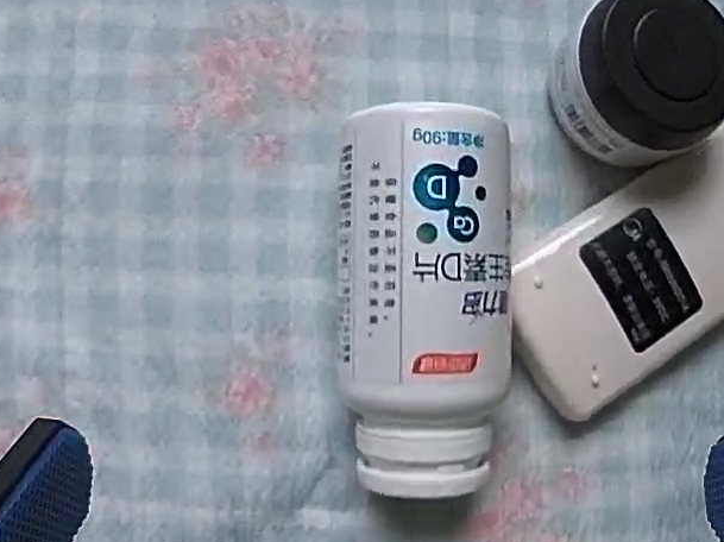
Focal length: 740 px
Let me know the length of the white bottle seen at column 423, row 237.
Somewhere around 0.11 m.
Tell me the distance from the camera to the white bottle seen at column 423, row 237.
It's about 0.19 m away.
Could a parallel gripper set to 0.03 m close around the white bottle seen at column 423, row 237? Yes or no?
No.
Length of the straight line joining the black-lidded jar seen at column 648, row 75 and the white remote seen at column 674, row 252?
They're about 0.06 m apart.
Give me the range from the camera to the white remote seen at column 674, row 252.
Approximately 0.23 m.
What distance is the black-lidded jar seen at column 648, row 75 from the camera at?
Looks like 0.20 m.
